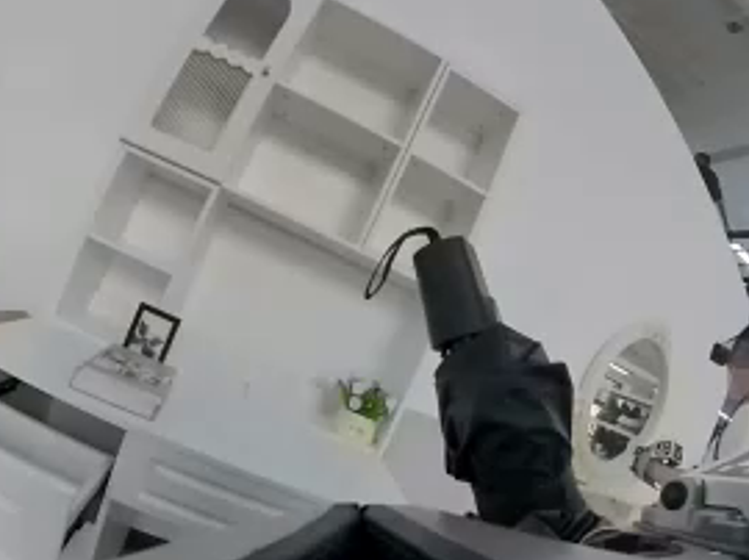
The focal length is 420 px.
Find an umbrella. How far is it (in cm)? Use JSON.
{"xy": [500, 389], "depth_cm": 17.4}
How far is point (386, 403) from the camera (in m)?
1.211
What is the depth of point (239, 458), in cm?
78.3
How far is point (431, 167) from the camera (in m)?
1.196
